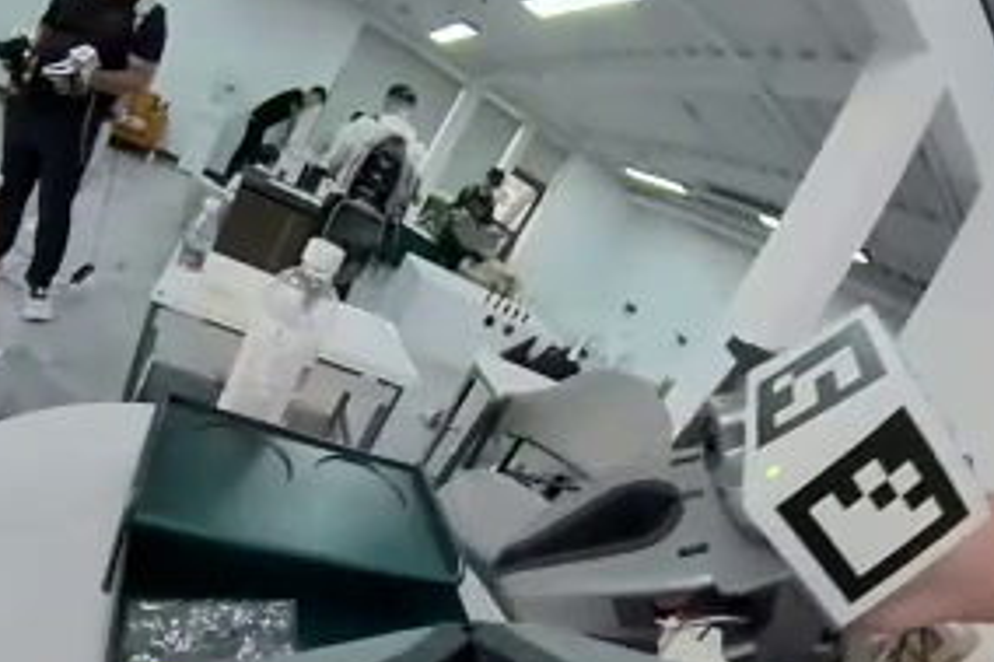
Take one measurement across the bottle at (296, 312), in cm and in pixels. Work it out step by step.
Real span ≈ 15.7 cm
Opposite edges: (253, 413), (326, 243)
Span in pixels = sqrt((326 - 253)^2 + (413 - 243)^2) = 185 px
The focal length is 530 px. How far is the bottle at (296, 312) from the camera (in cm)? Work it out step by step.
Distance from the camera = focal length * real span / span in pixels = 530 * 15.7 / 185 = 45.0 cm
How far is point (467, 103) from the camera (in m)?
5.193
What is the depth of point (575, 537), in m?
0.232
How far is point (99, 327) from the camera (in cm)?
224.4
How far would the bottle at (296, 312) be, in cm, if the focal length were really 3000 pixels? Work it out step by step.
Distance from the camera = focal length * real span / span in pixels = 3000 * 15.7 / 185 = 254.6 cm
